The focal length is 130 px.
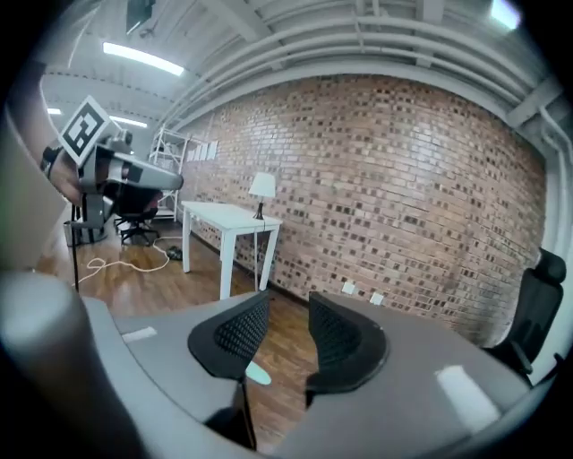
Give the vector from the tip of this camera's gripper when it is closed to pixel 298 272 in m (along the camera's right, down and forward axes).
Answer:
(0.097, 0.381, 1.127)

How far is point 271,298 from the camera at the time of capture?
4.111ft

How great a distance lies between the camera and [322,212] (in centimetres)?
110.4

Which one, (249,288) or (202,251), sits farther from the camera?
(202,251)

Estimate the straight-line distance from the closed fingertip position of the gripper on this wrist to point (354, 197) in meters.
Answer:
1.050

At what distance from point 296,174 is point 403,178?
87.8cm

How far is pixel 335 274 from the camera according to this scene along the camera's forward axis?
107.9 cm

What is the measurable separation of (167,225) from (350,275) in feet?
10.541

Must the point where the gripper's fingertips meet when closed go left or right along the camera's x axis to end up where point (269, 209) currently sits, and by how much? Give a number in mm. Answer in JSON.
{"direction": "left", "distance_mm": 195}

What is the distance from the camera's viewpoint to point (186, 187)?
7.342ft

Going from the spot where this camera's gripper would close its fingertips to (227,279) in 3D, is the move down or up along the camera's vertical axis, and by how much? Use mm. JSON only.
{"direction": "down", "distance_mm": 315}

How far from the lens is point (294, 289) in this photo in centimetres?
126.5

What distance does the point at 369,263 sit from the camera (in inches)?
37.47

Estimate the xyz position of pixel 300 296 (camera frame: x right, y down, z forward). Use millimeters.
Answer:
(111, 689, 1237)

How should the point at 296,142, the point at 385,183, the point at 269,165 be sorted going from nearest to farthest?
the point at 385,183 < the point at 296,142 < the point at 269,165

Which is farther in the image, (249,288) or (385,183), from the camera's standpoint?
(249,288)

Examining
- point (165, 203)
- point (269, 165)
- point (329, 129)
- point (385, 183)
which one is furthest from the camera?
point (165, 203)

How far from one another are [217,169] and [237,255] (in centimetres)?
125.0

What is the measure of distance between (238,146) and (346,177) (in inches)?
53.67

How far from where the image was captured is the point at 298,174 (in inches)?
46.38

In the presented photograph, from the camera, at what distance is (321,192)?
1.096 m

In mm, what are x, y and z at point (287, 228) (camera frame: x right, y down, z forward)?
(-11, 19, 1263)

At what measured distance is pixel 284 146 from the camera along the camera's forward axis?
1.225 metres

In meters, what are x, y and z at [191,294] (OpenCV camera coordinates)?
(-0.884, 0.618, 0.989)

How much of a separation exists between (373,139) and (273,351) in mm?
1727

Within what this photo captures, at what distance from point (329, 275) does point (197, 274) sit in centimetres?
137.1

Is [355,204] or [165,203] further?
[165,203]
